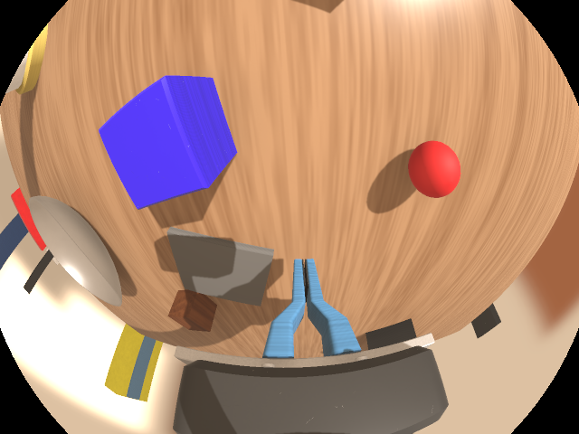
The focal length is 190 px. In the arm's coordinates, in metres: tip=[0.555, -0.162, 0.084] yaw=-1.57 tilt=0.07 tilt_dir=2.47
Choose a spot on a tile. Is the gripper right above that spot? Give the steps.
Tile: at (221, 266)
Where the gripper would land: (302, 240)
Error right in the picture ≈ -0.064 m
Error up in the picture ≈ -0.026 m
Picture right, in the arm's axes = (cos(yaw), sin(yaw)) = (cos(-1.57), sin(-1.57)) = (0.001, -1.000)
Picture up, in the arm's axes = (-sin(yaw), cos(yaw)) = (1.000, 0.001)
Move = error right × picture right + error up × picture up = -0.064 × (0.001, -1.000) + (-0.026) × (1.000, 0.001) = (-0.026, 0.064) m
Target = tip + move = (0.555, -0.162) + (-0.026, 0.064) = (0.529, -0.098) m
Length of the move = √((-0.026)² + 0.064²) = 0.069 m
Lined up (within 0.02 m)? 0.069 ≥ 0.02, so no
